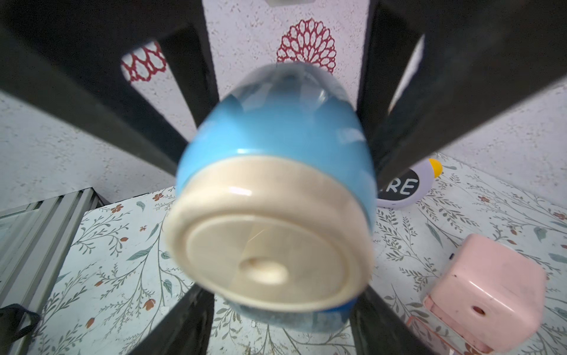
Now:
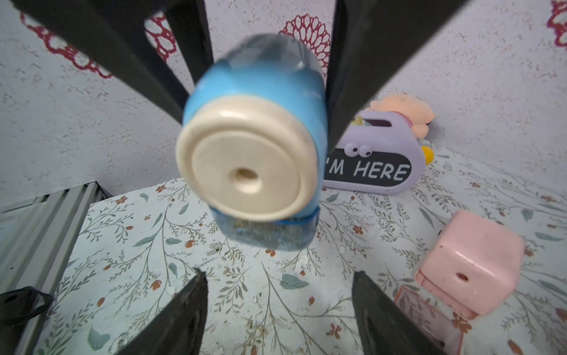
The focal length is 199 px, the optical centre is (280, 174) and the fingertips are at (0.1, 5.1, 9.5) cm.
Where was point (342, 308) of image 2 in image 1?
[346, 335]
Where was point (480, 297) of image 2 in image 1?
[498, 334]
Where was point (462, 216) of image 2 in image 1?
[477, 240]
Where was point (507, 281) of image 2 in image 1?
[530, 320]
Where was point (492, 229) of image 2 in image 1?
[510, 257]
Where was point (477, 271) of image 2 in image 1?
[496, 306]
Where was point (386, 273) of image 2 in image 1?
[393, 296]
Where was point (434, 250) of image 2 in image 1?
[447, 278]
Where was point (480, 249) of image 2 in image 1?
[499, 281]
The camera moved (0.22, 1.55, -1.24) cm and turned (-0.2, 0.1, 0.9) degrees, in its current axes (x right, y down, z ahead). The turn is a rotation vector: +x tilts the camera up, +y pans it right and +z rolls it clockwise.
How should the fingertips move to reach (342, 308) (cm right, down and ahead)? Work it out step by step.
Same point in image 1: (346, 335)
Lens distortion: small
With the camera's turn undone = (346, 335) rotated by (0.2, -0.1, -0.9) degrees = (348, 333)
Parallax in y = 333 - 308 = 25 px
Pixels from centre = 333 - 174 = 159 px
Depth = (focal length * move down - pixels from centre * move ahead) / parallax = (199 * 1.55 - 159 * (-1.24)) / 25 = (308.45 - (-197.16)) / 25 = 505.61 / 25 = 20.2 cm
Right of the camera: about 6.2 cm
Down from the camera: about 12.7 cm
Offset = (right, down, depth) - fingertips = (6.2, 12.7, 20.2) - (0.1, 5.1, 9.5) = (6.1, 7.6, 10.7) cm
Between the fingers? no
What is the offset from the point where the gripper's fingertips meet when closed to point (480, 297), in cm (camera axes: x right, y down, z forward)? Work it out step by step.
Same point in image 1: (498, 334)
Lens distortion: small
With the camera's turn undone = (498, 334) rotated by (0.2, -0.1, -0.9) degrees = (499, 329)
Parallax in y = 329 - 297 = 32 px
Pixels from centre = 329 - 174 = 155 px
Depth = (focal length * move down - pixels from centre * move ahead) / parallax = (199 * 1.55 - 155 * (-1.24)) / 32 = (308.45 - (-192.2)) / 32 = 500.65 / 32 = 15.6 cm
Right of the camera: about 15.7 cm
Down from the camera: about 9.1 cm
Offset = (right, down, depth) - fingertips = (15.7, 9.1, 15.6) - (0.1, 5.1, 9.5) = (15.6, 4.0, 6.1) cm
Between the fingers? no
